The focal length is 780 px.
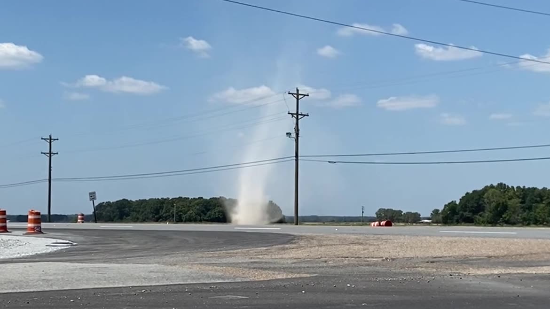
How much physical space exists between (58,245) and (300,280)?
39.0ft

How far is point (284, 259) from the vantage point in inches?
736

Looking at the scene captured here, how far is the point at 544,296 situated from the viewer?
39.9ft

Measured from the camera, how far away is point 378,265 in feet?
57.0

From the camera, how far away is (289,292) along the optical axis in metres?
12.2

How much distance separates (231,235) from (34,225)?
29.0 ft

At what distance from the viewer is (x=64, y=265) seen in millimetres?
15764

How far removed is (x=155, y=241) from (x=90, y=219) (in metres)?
46.0

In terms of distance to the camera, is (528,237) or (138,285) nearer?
(138,285)

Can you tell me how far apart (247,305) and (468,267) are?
759cm

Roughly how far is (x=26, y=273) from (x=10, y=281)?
1273mm

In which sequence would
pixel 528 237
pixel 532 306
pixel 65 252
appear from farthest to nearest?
pixel 528 237 → pixel 65 252 → pixel 532 306

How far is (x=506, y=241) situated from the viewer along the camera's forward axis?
972 inches

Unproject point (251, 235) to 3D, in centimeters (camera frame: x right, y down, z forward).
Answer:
(-85, 299, 2878)

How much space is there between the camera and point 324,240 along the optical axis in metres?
26.0

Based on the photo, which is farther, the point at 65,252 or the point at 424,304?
the point at 65,252

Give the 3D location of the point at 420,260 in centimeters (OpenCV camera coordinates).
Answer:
(344, 251, 1858)

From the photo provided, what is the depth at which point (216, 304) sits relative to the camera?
1086 cm

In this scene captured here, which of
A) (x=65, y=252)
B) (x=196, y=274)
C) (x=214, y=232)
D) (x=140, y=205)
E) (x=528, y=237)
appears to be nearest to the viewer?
(x=196, y=274)

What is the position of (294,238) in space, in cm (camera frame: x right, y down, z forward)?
(66, 287, 2671)

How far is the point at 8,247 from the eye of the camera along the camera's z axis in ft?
76.1

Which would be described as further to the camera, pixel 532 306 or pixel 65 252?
pixel 65 252

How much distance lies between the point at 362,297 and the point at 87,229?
86.8ft
